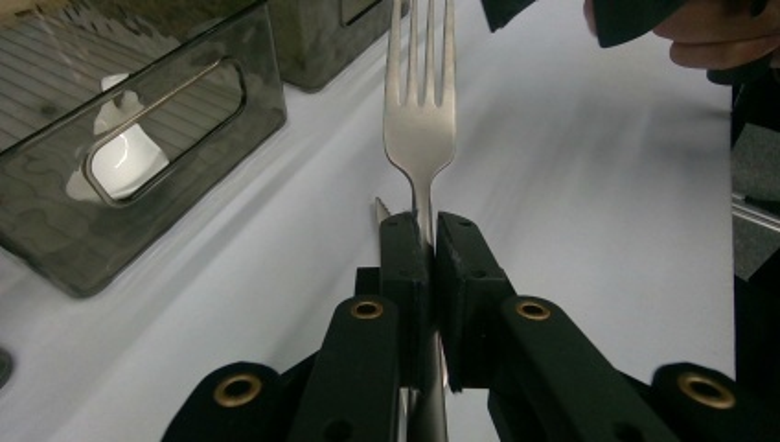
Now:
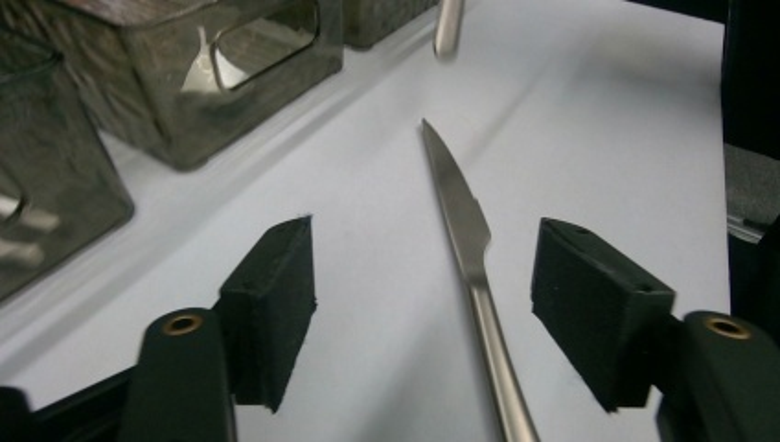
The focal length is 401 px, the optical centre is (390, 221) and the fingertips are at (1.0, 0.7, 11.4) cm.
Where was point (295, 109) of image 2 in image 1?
[226, 188]
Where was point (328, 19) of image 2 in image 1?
[262, 68]
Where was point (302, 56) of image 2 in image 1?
[228, 126]
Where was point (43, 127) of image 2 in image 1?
out of view
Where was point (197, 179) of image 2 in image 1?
[99, 307]
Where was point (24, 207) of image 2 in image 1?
out of view
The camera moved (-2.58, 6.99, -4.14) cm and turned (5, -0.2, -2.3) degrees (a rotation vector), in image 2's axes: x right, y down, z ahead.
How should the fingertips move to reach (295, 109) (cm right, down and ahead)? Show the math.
Same point in image 1: (226, 188)
Lens distortion: small
Corrected for the turn = (226, 188) rotated by (-5, 0.2, 2.3) degrees = (229, 217)
Disparity in y = 217 - 109 = 108 px
Pixels from centre = 217 - 221 = -4 px
Depth = (focal length · move down - pixels from centre · move ahead) / disparity = (401 · 6.99 - (-4) · (-4.14)) / 108 = (2802.99 - 16.56) / 108 = 2786.43 / 108 = 25.8 cm
Right of the camera = (x - centre x) · depth / focal length = (295 - 390) · 25.8 / 401 = -6.1 cm
Down from the camera = (y - centre y) · depth / focal length = (109 - 221) · 25.8 / 401 = -7.2 cm
From the fingertips = (right, down, depth) - fingertips = (-6.1, -7.2, 25.8) - (1.0, 0.7, 11.4) = (-7.1, -7.9, 14.4) cm
Is that point where the fingertips would close? no
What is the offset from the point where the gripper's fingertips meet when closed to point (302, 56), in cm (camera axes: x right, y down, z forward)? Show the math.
Same point in image 1: (228, 126)
Lens distortion: small
Corrected for the turn = (228, 126) rotated by (-5, 0.2, 2.3) degrees = (236, 156)
Disparity in y = 156 - 56 = 100 px
Pixels from centre = 156 - 221 = -65 px
Depth = (focal length · move down - pixels from centre · move ahead) / disparity = (401 · 6.99 - (-65) · (-4.14)) / 100 = (2802.99 - 269.1) / 100 = 2533.89 / 100 = 25.3 cm
Right of the camera = (x - centre x) · depth / focal length = (302 - 390) · 25.3 / 401 = -5.6 cm
Down from the camera = (y - centre y) · depth / focal length = (56 - 221) · 25.3 / 401 = -10.4 cm
From the fingertips = (right, down, depth) - fingertips = (-5.6, -10.4, 25.3) - (1.0, 0.7, 11.4) = (-6.6, -11.1, 13.9) cm
Is that point where the fingertips would close? no
